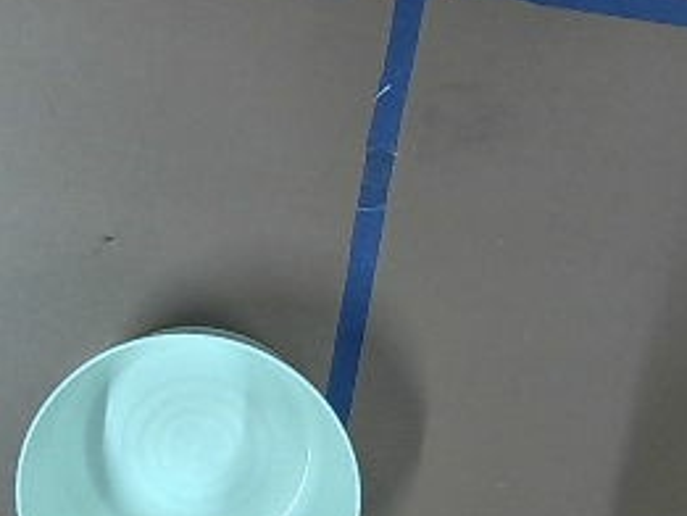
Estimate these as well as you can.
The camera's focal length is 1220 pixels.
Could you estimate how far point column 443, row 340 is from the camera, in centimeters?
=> about 45.5 centimeters
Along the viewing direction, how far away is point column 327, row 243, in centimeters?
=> about 44.4 centimeters
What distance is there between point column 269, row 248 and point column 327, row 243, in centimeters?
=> about 2.1 centimeters
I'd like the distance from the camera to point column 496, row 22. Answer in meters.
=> about 0.426 meters
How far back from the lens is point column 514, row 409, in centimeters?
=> about 46.2 centimeters
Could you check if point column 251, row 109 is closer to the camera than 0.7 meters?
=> yep
